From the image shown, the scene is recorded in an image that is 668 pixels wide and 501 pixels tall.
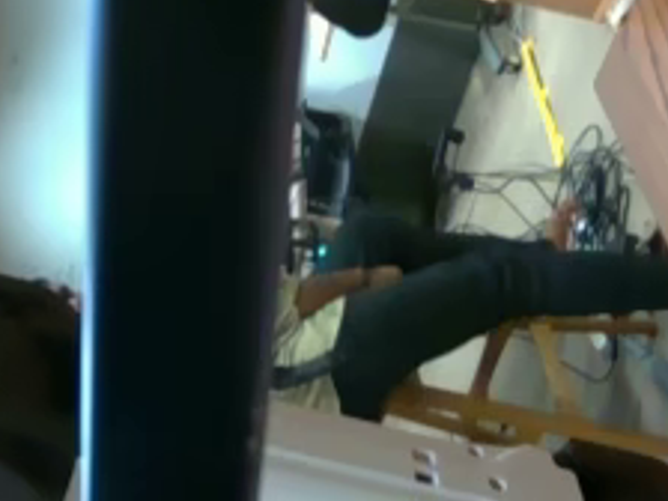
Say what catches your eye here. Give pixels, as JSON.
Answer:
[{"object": "dark strip", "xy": [207, 186]}]

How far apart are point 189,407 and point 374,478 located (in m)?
0.307

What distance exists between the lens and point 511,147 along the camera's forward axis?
3.826 metres

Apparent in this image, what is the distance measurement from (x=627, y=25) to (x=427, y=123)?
3.751 meters

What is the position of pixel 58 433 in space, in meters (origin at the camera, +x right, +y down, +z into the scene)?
(-0.097, 0.065, 0.330)

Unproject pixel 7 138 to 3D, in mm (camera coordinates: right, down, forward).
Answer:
(-1596, -546, 4562)

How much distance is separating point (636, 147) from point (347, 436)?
469mm

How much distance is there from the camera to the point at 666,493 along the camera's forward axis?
0.415 meters

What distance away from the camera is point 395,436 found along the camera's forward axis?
38.7cm

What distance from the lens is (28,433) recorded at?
0.320 metres

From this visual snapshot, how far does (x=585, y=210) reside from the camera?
310.9 centimetres

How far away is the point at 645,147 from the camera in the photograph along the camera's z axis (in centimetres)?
74.8

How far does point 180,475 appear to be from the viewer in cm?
6.6

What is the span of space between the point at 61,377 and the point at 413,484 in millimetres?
137

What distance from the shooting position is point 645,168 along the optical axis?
2.433 feet

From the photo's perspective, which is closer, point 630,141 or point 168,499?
point 168,499
